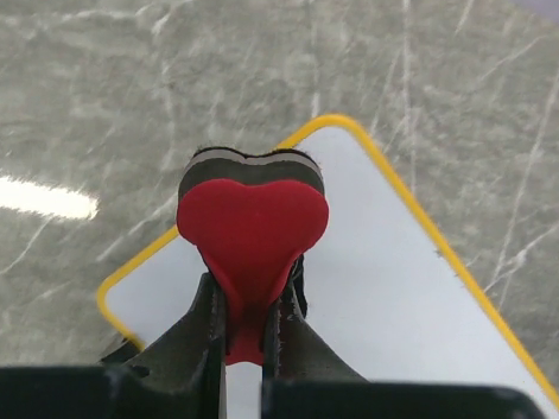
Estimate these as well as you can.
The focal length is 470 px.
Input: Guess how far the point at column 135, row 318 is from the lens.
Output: 310 millimeters
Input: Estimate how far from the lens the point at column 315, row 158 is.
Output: 251 millimeters
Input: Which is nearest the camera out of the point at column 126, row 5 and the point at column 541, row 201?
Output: the point at column 126, row 5
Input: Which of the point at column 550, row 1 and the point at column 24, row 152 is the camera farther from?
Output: the point at column 550, row 1
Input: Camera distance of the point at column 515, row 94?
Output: 508 millimeters
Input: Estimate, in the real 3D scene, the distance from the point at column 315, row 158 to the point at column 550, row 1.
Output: 424 millimeters
